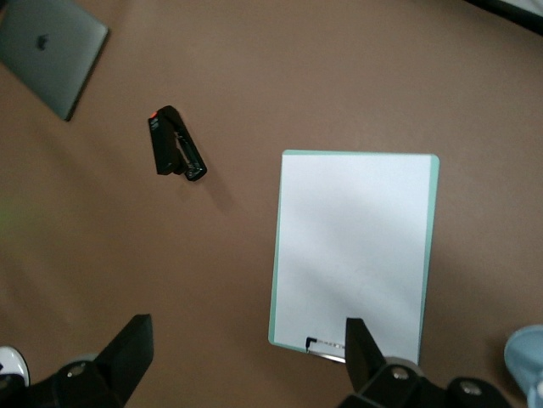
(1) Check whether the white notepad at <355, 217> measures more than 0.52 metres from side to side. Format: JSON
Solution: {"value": false}
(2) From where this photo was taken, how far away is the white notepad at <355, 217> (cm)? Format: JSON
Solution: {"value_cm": 47.5}
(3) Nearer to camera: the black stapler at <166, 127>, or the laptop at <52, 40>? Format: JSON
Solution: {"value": "black stapler"}
